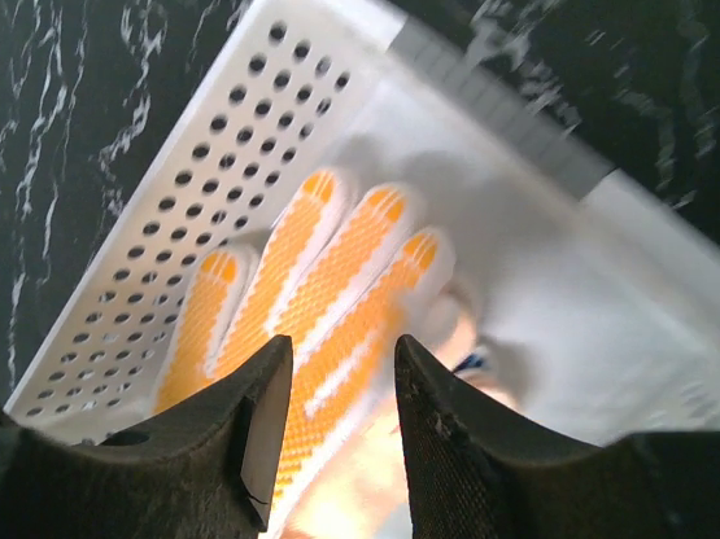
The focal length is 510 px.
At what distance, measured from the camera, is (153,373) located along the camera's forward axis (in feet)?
1.044

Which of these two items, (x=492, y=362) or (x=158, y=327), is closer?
(x=492, y=362)

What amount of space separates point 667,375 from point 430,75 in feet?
0.461

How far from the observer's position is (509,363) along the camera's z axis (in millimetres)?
217

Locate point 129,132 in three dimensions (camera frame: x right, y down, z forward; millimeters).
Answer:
(-165, -98, 362)

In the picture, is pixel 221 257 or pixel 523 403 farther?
pixel 221 257

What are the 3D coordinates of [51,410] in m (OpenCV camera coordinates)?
(-0.175, 0.080, 0.282)

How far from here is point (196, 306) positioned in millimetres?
263

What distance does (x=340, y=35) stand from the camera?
0.214 meters

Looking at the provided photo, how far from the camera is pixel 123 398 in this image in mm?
316

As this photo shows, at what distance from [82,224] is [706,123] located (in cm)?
39.1

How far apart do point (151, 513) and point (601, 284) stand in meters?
0.194

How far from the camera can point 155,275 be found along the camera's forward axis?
0.260 metres

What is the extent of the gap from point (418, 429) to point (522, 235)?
0.135m

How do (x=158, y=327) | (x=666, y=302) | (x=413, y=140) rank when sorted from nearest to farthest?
(x=666, y=302) → (x=413, y=140) → (x=158, y=327)

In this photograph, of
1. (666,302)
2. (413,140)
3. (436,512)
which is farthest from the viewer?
(413,140)

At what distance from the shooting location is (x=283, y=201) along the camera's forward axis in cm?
27.8

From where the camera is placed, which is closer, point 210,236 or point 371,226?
point 371,226

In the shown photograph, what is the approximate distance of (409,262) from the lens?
196mm

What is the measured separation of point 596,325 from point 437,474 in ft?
0.475

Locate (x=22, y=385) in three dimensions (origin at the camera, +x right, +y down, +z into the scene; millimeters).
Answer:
(-174, 60, 256)

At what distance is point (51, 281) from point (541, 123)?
395 millimetres

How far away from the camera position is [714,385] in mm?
183
